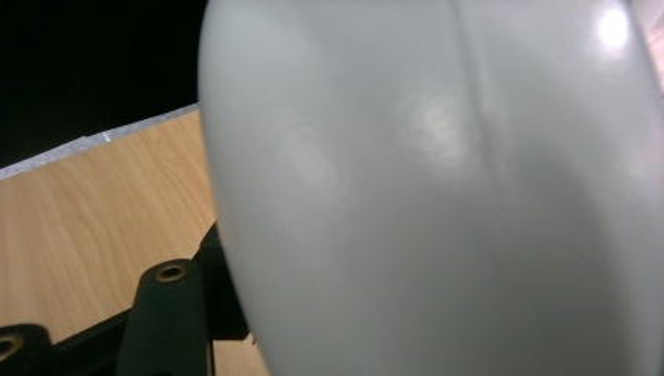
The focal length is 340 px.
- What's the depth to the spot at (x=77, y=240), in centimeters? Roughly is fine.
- 38cm.
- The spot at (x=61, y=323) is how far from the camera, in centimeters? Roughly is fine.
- 32cm.
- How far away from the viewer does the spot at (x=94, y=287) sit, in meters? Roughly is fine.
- 0.34m.
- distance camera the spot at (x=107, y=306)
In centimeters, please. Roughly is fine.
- 33cm.
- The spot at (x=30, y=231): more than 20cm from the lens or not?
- Yes.
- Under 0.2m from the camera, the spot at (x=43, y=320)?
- No.
